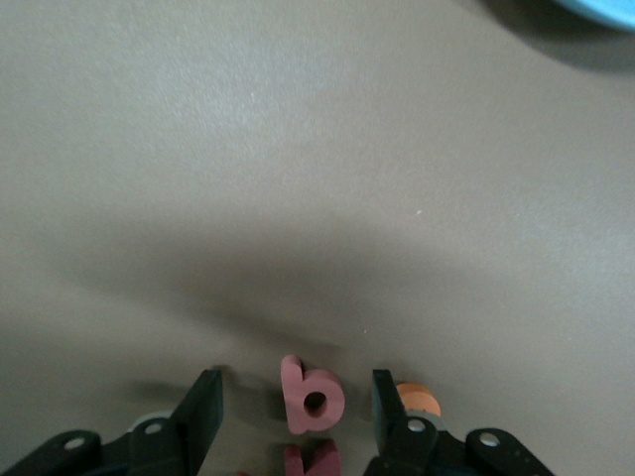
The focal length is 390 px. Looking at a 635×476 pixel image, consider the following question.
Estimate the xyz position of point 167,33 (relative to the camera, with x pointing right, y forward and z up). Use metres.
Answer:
(-0.055, 0.136, 0.075)

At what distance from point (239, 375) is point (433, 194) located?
0.362 ft

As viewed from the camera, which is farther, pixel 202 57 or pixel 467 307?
pixel 467 307

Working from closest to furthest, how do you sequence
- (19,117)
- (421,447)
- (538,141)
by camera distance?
(421,447) → (19,117) → (538,141)

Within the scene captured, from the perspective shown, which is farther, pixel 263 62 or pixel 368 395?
pixel 368 395

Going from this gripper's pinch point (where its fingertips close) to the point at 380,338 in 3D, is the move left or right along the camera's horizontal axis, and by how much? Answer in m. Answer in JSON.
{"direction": "right", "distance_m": 0.036}

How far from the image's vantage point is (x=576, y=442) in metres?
0.190

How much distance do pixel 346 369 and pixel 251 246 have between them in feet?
0.222

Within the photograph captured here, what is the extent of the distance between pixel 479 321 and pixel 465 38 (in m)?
0.118

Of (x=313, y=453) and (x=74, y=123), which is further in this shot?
(x=313, y=453)

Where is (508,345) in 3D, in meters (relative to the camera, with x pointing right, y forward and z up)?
(0.086, 0.175, -0.047)

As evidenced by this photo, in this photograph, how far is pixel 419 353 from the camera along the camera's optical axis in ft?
0.558

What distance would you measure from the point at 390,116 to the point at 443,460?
0.390 ft

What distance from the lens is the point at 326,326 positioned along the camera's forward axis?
0.162 metres

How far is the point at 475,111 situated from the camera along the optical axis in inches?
6.09

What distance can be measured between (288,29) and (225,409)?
15.4cm

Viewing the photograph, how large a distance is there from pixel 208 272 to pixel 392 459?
9.6 cm

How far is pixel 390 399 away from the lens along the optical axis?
5.16 inches

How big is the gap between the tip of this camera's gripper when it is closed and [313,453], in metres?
0.035

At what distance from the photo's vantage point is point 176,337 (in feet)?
0.510

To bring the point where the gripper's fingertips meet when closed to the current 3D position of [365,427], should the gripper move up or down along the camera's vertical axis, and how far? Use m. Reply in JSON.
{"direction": "down", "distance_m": 0.022}

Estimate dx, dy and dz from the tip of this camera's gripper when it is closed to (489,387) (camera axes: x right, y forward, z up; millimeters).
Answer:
(89, 14, -5)

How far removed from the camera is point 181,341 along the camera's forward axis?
15.6 centimetres

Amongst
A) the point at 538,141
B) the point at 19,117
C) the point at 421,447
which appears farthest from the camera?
the point at 538,141

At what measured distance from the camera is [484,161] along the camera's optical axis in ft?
0.521

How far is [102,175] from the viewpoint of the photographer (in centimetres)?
14.1

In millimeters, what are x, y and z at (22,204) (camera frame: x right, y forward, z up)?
(-109, 140, 14)
